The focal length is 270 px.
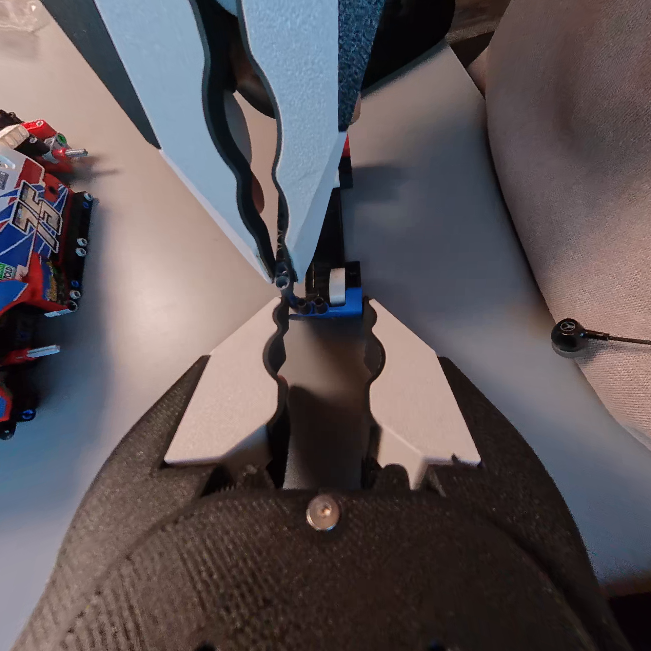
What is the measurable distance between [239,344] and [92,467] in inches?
4.89

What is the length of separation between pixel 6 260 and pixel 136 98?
139 millimetres

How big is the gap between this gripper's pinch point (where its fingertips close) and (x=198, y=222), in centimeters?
11.1

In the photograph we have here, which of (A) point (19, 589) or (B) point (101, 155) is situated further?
(B) point (101, 155)

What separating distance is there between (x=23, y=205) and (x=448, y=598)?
0.853 feet

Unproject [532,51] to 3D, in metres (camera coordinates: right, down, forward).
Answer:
(0.106, -0.141, 0.140)

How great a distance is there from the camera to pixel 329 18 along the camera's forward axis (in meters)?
0.071

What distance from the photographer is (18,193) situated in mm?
163

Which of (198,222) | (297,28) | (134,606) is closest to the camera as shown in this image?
(134,606)

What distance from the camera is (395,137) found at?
0.638 ft

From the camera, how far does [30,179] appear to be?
171 mm

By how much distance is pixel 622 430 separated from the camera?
0.126 meters

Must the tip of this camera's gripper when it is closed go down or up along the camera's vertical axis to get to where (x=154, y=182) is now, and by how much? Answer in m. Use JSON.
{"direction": "up", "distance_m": 0.092}

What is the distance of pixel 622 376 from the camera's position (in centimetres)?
11.5

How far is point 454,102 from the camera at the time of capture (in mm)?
199

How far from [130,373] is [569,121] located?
0.850 feet

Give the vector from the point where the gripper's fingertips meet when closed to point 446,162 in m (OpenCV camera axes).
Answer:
(0.081, -0.095, 0.031)

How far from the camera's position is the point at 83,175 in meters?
0.213

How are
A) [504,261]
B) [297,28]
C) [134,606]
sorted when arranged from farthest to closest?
[504,261] > [297,28] > [134,606]

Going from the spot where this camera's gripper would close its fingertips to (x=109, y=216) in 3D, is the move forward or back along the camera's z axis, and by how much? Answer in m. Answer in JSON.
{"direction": "forward", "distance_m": 0.045}

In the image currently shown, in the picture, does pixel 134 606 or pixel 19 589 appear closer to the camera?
pixel 134 606

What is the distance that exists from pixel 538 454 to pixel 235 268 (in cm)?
19.0

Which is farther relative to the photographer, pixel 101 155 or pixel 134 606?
pixel 101 155

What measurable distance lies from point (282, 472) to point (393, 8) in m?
0.325

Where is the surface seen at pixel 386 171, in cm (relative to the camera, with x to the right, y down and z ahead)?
(4.2, -10.5, 18.6)

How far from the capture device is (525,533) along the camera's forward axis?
0.051m

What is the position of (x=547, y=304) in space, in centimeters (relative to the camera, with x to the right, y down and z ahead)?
(11.6, -1.1, 14.3)
